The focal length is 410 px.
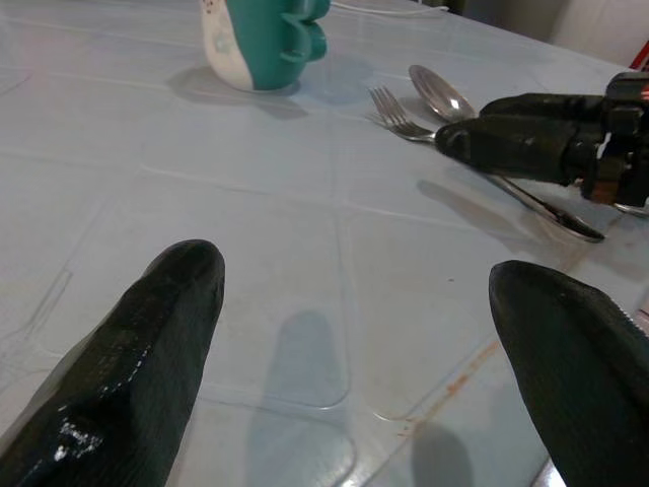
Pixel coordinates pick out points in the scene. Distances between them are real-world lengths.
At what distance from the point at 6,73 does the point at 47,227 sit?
7.85 inches

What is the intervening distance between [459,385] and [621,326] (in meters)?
0.08

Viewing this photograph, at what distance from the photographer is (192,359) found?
0.08 m

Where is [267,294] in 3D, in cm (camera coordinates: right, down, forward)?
(-2.4, 2.0, 15.9)

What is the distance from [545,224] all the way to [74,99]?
0.30m

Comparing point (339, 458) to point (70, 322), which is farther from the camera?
point (70, 322)

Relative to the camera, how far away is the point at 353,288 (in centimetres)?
16.7

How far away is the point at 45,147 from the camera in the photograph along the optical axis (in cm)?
22.3

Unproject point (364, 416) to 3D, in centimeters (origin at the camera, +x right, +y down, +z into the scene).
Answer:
(1.1, 5.4, 12.7)

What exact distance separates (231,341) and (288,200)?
0.289 ft

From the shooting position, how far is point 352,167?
0.24 meters

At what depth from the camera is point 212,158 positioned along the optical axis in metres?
0.23

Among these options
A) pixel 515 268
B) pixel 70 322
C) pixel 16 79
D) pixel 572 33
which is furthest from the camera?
pixel 572 33

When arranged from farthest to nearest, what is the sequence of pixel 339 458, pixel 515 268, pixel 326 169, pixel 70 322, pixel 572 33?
pixel 572 33 > pixel 326 169 > pixel 70 322 > pixel 339 458 > pixel 515 268

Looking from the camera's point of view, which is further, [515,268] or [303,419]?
[303,419]

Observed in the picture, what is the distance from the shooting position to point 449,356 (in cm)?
14.7

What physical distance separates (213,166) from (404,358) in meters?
0.15

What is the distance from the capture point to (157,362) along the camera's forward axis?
0.211 ft

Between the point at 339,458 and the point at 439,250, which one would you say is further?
the point at 439,250

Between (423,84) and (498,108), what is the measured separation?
75 mm

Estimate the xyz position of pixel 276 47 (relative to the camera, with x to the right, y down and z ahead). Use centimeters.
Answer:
(-3.4, -13.0, 27.2)

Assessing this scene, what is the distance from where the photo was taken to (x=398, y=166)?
0.24m

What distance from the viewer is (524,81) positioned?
401 mm
